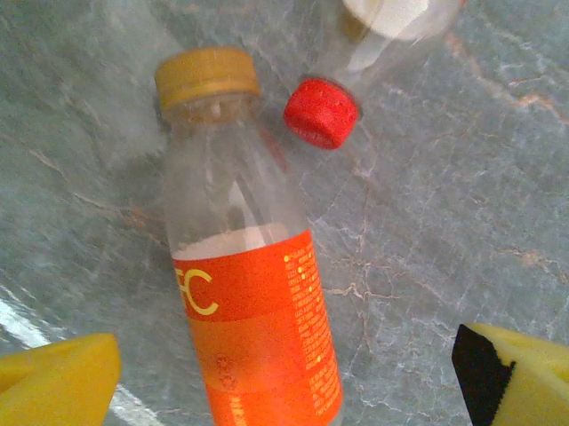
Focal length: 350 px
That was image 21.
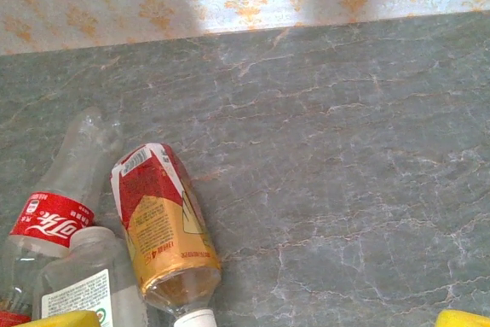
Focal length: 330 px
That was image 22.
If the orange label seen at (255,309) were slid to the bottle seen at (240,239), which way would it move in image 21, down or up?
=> up
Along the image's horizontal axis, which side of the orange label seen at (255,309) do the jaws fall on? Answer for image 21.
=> right
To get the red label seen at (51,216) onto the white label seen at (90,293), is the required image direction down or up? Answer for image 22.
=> down
